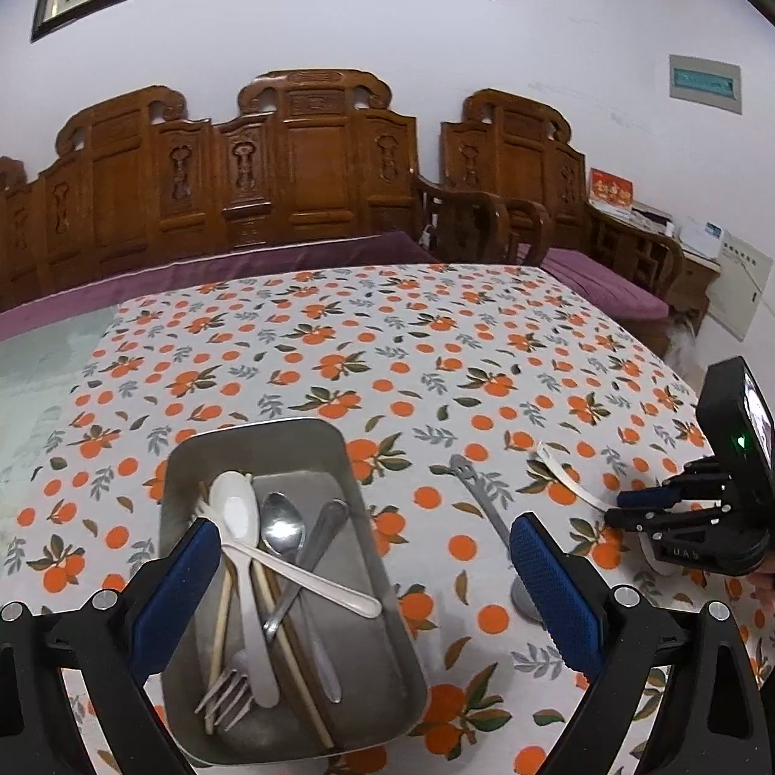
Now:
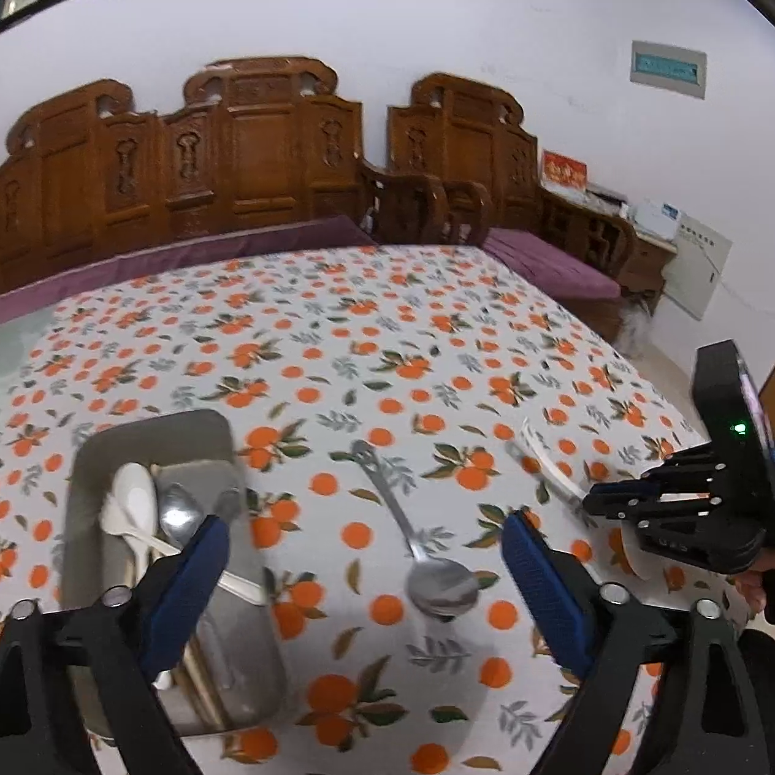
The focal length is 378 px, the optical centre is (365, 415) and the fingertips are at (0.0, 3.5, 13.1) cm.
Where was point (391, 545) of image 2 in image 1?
[495, 558]
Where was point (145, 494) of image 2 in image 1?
[244, 504]
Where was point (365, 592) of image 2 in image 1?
[472, 603]
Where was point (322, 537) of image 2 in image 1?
[429, 549]
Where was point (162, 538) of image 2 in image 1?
[264, 550]
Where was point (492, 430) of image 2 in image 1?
[576, 448]
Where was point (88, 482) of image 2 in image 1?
[176, 488]
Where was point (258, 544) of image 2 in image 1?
[365, 557]
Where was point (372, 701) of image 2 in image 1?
[480, 708]
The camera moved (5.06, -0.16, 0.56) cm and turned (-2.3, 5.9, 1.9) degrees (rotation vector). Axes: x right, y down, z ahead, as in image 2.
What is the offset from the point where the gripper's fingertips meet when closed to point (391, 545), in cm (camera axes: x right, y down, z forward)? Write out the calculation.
Same point in image 1: (495, 558)
Lens distortion: too large to triangulate
Depth by eye ~ 24.7 cm
Right of the camera ~ 1.7 cm
Down from the camera ~ 8.9 cm
From the fingertips = (right, down, depth) - fingertips = (1.7, 8.9, 24.7) - (0.0, 3.5, 13.1) = (1.7, 5.4, 11.6) cm
Would closing now pinch that exact spot? no
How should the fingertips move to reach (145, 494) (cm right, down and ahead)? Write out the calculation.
Same point in image 1: (244, 504)
Lens distortion: too large to triangulate
Depth by eye ~ 22.4 cm
Right of the camera ~ -15.2 cm
Down from the camera ~ 5.5 cm
From the fingertips = (right, down, depth) - fingertips = (-15.2, 5.5, 22.4) - (0.0, 3.5, 13.1) = (-15.2, 2.0, 9.3) cm
Would closing now pinch that exact spot? no
